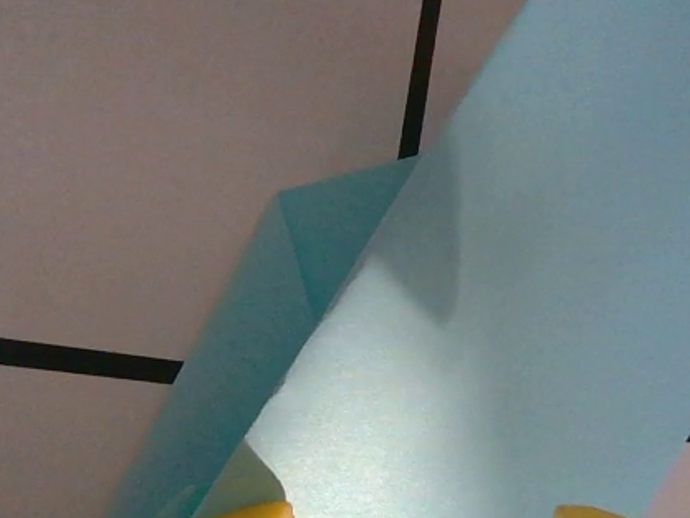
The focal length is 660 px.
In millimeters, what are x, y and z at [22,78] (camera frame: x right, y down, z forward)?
(-49, -28, 107)

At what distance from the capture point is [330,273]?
0.392 ft

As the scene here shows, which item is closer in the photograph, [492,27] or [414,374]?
[414,374]

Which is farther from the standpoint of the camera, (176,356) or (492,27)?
(492,27)

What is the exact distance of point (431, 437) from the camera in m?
0.108

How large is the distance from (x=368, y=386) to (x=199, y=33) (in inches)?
2.60

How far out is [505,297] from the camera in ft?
0.369

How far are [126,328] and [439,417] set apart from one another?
0.175ft

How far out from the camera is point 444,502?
0.363ft

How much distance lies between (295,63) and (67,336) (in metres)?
0.060

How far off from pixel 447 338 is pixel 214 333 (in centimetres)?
3.9

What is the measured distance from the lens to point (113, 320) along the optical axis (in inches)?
4.27

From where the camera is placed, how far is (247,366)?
114mm

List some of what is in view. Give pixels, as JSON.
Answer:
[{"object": "sheet", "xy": [548, 278]}]

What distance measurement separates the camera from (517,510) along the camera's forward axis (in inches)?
4.70

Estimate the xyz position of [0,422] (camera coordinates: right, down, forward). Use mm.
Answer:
(-52, 25, 102)

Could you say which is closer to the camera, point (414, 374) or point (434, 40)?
point (414, 374)

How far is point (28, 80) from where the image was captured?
4.24 inches
